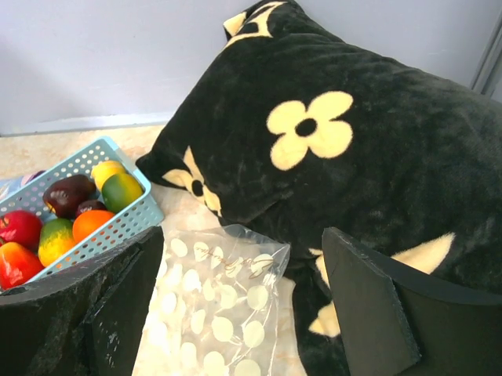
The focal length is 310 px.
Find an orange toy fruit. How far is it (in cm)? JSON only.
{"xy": [89, 221], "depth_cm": 47.9}
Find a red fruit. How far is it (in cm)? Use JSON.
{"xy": [20, 225], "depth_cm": 51.9}
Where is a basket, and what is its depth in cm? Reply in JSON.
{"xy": [142, 215], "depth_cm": 50.2}
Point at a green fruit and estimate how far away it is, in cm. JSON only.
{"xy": [121, 189], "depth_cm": 52.4}
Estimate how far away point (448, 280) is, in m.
0.25
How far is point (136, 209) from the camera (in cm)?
48.5
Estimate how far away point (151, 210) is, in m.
0.51
